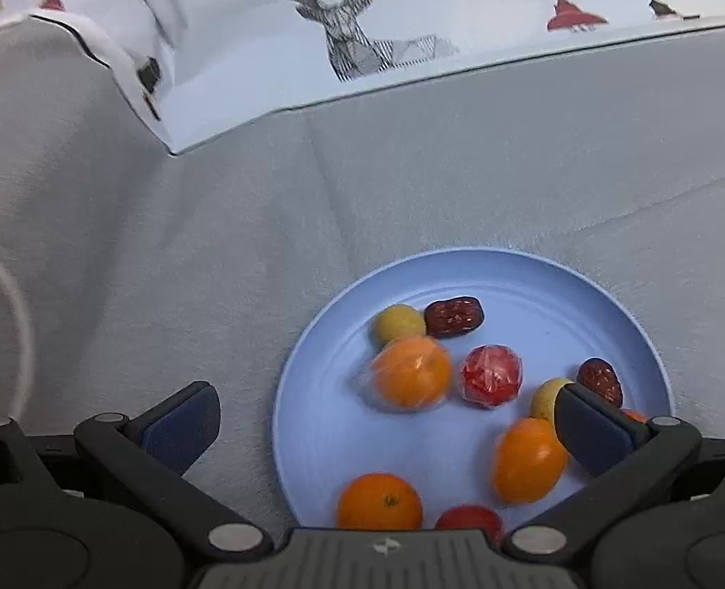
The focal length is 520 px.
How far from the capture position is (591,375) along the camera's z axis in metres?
0.242

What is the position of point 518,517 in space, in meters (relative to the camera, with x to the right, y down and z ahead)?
(0.072, 0.106, 0.219)

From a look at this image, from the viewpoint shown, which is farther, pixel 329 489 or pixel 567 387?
pixel 329 489

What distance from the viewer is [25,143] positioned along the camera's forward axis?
0.771 feet

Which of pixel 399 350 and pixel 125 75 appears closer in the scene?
pixel 399 350

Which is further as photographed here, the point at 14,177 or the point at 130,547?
the point at 14,177

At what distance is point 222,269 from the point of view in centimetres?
32.7

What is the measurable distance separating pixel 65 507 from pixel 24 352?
11.2 cm

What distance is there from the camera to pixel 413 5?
1.566 feet

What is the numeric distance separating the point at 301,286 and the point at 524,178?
17.6 centimetres

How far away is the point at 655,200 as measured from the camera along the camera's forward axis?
1.066ft

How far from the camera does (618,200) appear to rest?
33.0 cm

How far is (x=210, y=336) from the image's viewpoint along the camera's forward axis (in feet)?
0.972

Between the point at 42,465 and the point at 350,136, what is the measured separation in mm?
366

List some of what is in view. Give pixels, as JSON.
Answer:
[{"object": "light blue plate", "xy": [628, 313]}, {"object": "white charging cable", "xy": [23, 337]}]

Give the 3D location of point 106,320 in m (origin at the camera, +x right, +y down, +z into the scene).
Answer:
(-0.149, 0.017, 0.275)

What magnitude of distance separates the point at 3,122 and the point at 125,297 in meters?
0.131

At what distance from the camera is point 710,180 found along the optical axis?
0.328 metres
